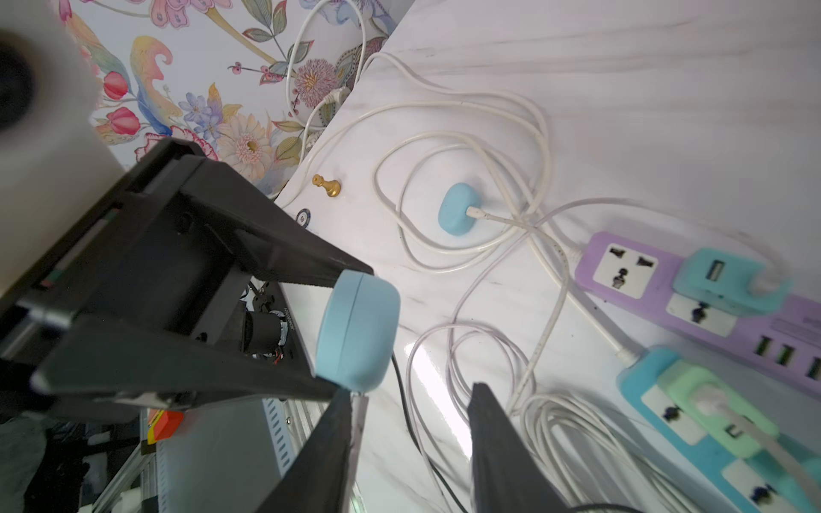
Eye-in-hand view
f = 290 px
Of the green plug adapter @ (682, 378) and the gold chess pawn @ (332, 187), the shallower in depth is the green plug adapter.
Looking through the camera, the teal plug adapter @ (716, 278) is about 173 millimetres away.
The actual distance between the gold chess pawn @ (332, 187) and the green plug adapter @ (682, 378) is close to 463 millimetres.
